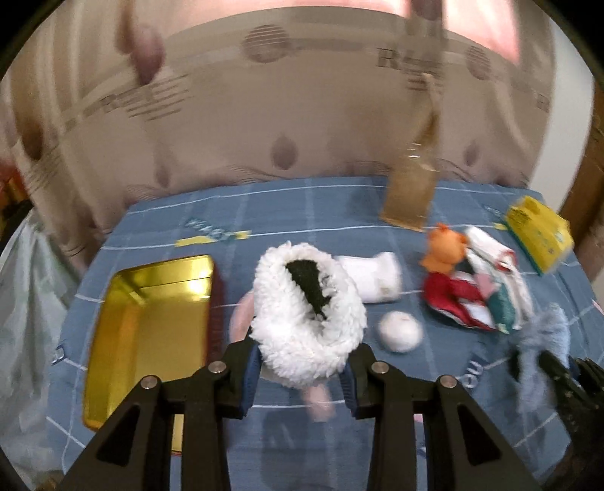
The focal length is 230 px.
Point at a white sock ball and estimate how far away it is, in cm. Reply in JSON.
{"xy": [401, 333], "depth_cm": 21.0}
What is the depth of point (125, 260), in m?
0.352
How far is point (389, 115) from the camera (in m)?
0.358
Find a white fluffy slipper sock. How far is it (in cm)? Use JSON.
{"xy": [305, 346], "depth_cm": 9.5}
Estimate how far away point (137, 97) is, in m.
0.284
